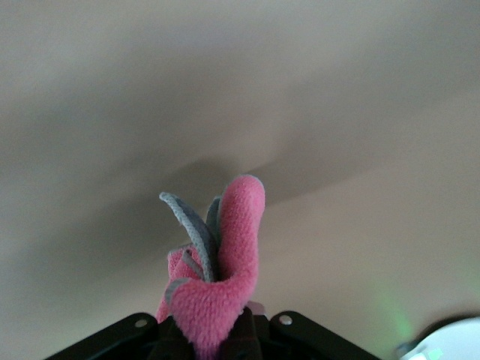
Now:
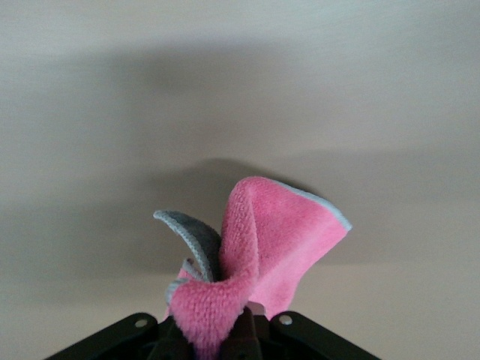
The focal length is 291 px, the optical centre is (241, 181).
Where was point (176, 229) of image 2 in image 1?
moved
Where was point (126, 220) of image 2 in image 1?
[278, 77]
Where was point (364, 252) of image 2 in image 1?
out of view
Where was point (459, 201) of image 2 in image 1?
out of view
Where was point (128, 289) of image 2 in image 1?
[292, 163]
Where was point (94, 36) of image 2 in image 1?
out of view
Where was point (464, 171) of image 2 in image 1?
out of view
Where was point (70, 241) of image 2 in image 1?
[225, 129]
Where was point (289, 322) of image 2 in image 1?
on the gripper
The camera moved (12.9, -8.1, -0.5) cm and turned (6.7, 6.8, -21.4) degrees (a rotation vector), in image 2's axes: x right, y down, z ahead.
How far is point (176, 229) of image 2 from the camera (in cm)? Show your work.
Same point in image 1: it moved, so can't triangulate
Estimated depth ~ 17.0 cm
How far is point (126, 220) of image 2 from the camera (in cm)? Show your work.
Same point in image 1: (278, 77)
Lens distortion: small
With the camera's turn undone = (278, 77) rotated by (-6.7, -6.8, 21.4) degrees = (271, 128)
Disparity in x = 271 - 126 = 145 px
Pixels from centre = 271 - 241 = 30 px
Depth = (focal length * move right - pixels from centre * move ahead) / disparity = (291 * 12.9 - 30 * (-0.5)) / 145 = (3753.9 - (-15)) / 145 = 3768.9 / 145 = 26.0 cm
